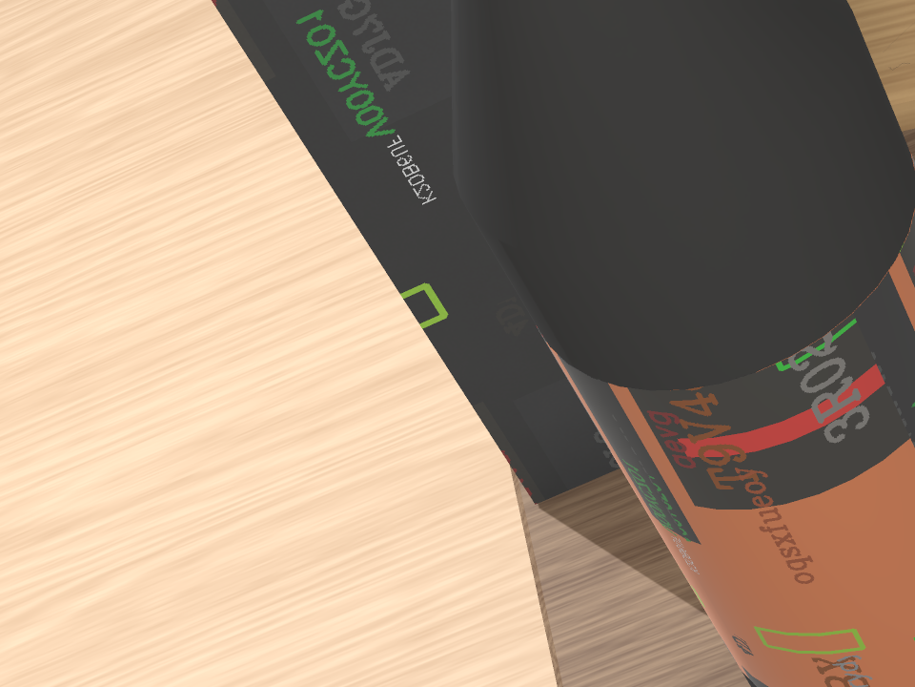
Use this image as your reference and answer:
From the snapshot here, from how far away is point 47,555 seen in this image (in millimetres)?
1773

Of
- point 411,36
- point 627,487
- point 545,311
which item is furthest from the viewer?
point 627,487

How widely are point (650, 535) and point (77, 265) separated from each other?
141.0 cm

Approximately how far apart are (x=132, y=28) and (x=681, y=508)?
176.2cm

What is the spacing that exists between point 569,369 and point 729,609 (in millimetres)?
72

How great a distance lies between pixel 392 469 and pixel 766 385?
49.38 inches

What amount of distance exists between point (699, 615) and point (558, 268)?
0.197 m

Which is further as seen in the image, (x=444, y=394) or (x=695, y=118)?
(x=444, y=394)

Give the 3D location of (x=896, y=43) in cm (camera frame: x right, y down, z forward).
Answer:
(12.2, -8.3, 68.9)

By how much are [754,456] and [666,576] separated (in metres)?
0.165

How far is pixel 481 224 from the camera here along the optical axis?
43.4 centimetres

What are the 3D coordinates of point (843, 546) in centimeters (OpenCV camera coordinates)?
(7.3, 3.8, 46.9)

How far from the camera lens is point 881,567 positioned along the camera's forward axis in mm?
475

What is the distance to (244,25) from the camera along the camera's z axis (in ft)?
1.742

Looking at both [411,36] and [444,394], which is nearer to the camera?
[411,36]

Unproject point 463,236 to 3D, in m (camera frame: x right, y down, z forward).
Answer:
(0.001, -0.025, 0.580)

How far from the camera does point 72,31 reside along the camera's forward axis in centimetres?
221.3

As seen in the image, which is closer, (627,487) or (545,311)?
(545,311)

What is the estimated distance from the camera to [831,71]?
41.6 centimetres

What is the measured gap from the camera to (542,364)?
24.08 inches

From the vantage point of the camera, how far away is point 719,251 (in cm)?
41.5

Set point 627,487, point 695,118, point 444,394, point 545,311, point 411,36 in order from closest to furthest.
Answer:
point 695,118 → point 545,311 → point 411,36 → point 627,487 → point 444,394

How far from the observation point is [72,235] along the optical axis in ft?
6.604
